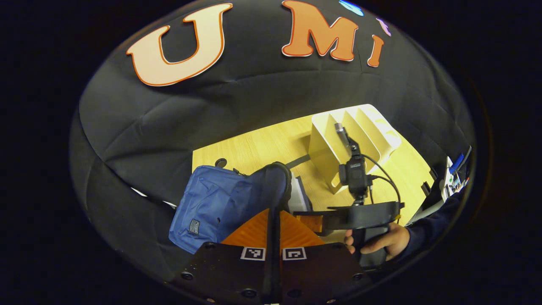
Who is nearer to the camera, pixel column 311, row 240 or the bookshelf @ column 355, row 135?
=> pixel column 311, row 240
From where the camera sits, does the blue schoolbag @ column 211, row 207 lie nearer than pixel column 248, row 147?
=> Yes
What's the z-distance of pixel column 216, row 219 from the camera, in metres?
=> 0.319
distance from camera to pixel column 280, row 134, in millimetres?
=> 646
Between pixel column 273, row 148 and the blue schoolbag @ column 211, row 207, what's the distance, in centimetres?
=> 38.4
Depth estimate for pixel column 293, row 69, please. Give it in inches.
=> 15.3
